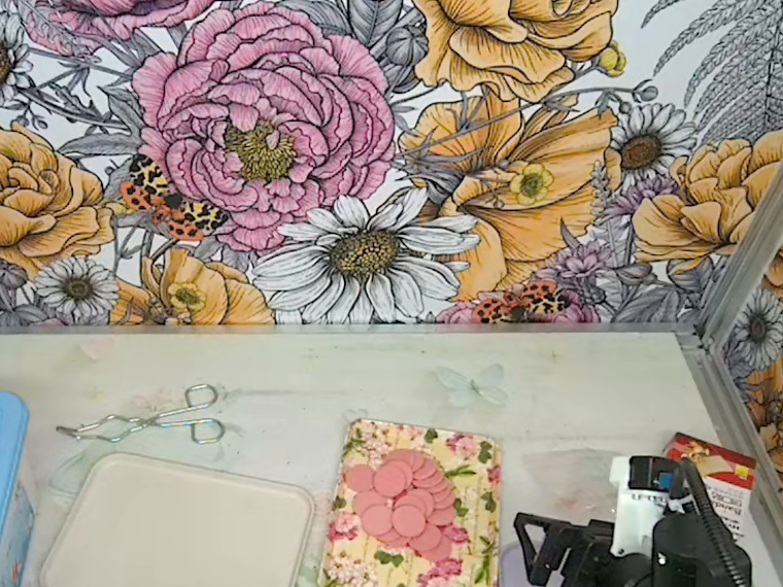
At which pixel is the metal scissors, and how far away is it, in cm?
(198, 400), 115.6 cm
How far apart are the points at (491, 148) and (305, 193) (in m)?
0.259
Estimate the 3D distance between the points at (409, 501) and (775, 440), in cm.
56.2
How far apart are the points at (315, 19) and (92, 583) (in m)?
0.724
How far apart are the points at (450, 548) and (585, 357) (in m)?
0.424
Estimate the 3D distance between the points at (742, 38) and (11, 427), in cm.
97.4
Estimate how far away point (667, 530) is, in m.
0.613
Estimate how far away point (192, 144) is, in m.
1.038
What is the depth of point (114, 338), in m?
1.258
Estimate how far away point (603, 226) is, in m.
1.139
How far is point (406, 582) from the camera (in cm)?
95.6
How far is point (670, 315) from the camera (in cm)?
127.9
